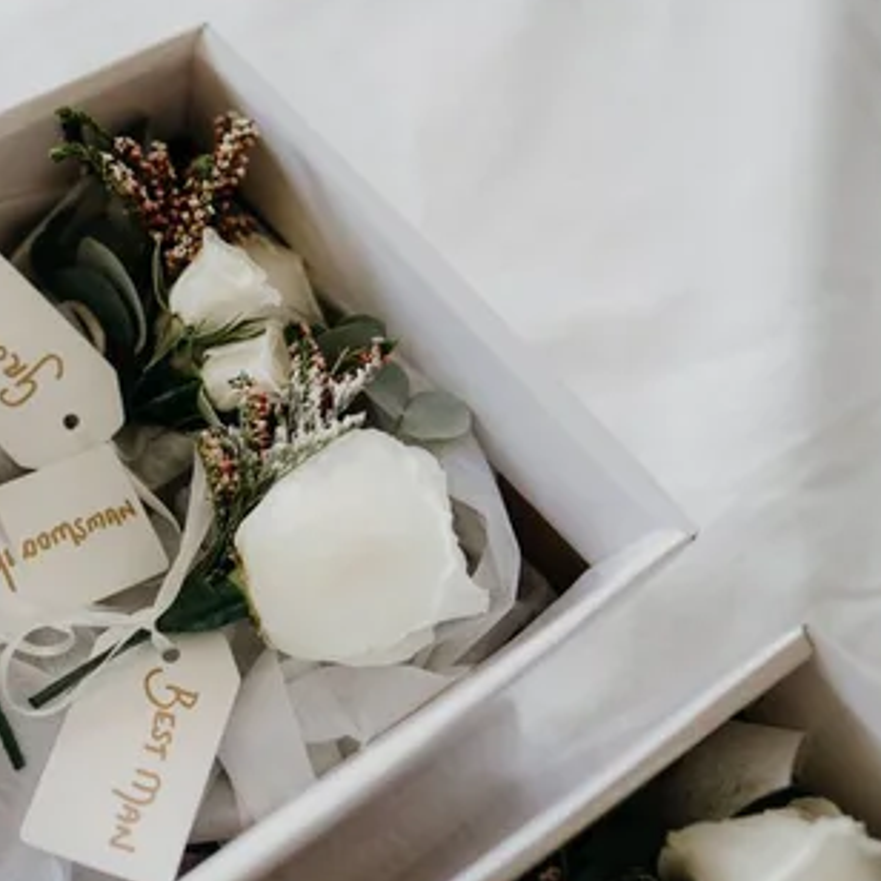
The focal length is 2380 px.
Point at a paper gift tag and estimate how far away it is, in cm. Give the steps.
Position in the image: (135, 759)
Endpoints: (78, 862), (207, 633)
Size in pixels = √((207 − 78)² + (862 − 633)²) = 263 px
Real size ≈ 6.1 cm
Distance = focal length × real size / size in pixels = 2380 × 6.1 / 263 = 55.2 cm
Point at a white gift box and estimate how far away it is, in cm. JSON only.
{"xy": [344, 261], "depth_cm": 58.7}
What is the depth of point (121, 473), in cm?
57.4
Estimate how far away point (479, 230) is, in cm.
68.6
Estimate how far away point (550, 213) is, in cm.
68.7
